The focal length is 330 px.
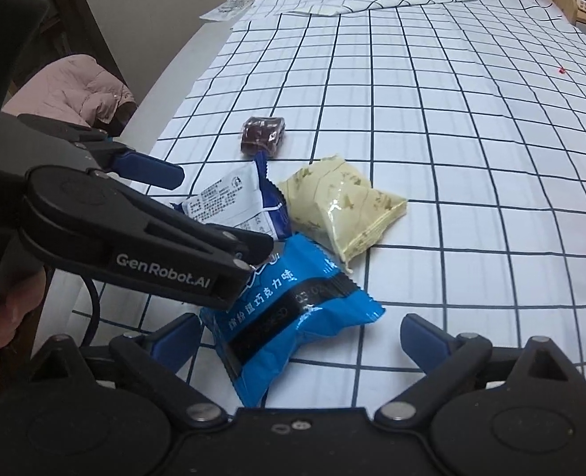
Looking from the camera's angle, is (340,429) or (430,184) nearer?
(340,429)

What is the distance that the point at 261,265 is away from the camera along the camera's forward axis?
174mm

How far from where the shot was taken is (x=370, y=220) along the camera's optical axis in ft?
0.625

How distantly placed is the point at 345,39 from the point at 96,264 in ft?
1.436

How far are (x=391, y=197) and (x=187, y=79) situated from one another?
0.344m

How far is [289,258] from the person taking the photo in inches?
6.74

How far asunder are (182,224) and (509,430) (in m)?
0.117

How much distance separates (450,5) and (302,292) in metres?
0.624

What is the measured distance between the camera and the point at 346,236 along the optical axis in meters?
0.178

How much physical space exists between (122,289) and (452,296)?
23.1cm

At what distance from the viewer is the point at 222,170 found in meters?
0.274

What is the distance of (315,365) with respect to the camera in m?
0.172

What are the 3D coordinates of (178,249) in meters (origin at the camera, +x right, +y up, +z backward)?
(-0.036, -0.004, -0.100)

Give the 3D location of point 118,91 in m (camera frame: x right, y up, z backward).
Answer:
(-0.495, 0.414, -0.772)

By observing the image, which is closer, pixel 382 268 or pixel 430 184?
pixel 382 268

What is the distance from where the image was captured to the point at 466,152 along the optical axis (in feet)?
0.785

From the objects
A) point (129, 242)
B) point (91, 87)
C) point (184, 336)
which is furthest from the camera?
point (91, 87)

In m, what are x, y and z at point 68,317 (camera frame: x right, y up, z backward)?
(-0.183, -0.064, -0.217)

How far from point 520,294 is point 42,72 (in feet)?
3.539

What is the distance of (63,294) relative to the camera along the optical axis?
231 millimetres

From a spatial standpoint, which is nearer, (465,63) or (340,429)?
(340,429)

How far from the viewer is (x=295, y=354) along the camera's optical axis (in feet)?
0.582

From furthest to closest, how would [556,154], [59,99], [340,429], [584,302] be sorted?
[59,99] > [556,154] > [584,302] > [340,429]
